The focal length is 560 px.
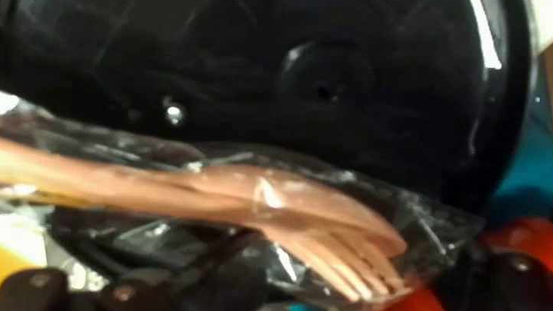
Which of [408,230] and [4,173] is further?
[408,230]

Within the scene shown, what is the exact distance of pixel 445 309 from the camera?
14.4cm

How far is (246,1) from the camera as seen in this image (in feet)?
0.50

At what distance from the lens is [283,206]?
0.431 ft

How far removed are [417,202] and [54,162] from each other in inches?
3.42

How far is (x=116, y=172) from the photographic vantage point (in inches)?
4.85

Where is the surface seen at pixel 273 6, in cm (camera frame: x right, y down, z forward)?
(-0.1, -4.0, 15.3)

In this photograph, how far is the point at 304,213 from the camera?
0.13 meters

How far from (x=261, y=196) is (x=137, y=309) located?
0.130 feet

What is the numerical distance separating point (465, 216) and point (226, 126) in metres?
0.07

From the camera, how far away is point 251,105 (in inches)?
6.41

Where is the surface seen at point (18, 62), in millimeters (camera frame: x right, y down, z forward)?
(-71, -26, 150)

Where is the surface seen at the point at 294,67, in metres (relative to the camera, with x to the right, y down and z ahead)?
(0.005, -0.025, 0.160)

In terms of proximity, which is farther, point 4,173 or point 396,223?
point 396,223

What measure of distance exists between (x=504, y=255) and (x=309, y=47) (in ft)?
0.24

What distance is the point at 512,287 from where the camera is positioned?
0.377 feet

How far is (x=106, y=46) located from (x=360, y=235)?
0.08 meters

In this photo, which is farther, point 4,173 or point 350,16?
point 350,16

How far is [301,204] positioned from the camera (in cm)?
13.2

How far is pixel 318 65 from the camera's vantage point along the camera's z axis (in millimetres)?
160

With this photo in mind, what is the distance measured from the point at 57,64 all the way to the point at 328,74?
0.08 meters
